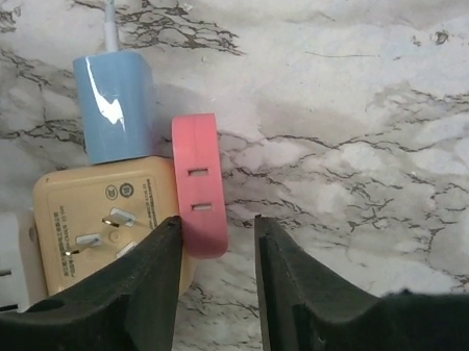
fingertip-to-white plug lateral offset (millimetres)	left by 77
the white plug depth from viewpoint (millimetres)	146
